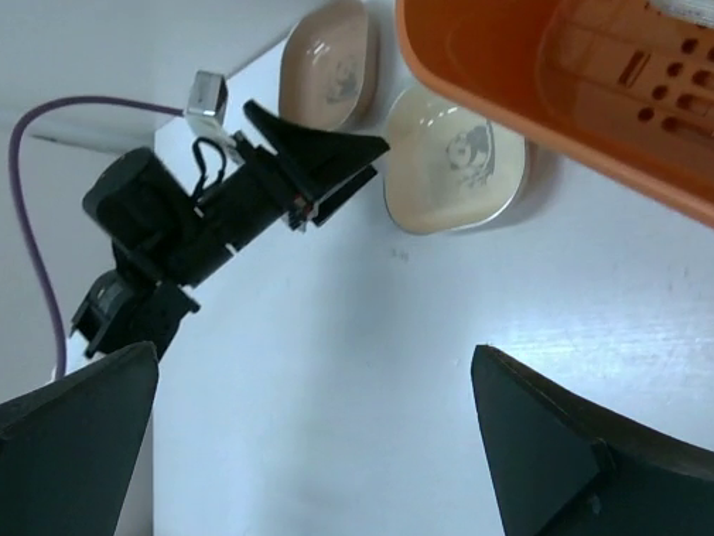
### What is the distance between the camera and the spot at (489, 36)? Roughly is fine.
0.40 m.

### What is the distance between the camera and the spot at (9, 174)? Roughly is fine.
0.81 m.

### What is the distance between the camera and the spot at (191, 480)? Roughly is fine.
0.80 m.

### What is the distance between the camera and the spot at (98, 86)? Roughly is fine.
0.81 m.

### What is the distance between the camera and the spot at (508, 522)? Roughly is fine.
0.12 m.

### What is the distance between the camera and the spot at (431, 30)? Roughly is fine.
0.36 m.

### The spot at (274, 423) — depth? Roughly is fine.
0.67 m.

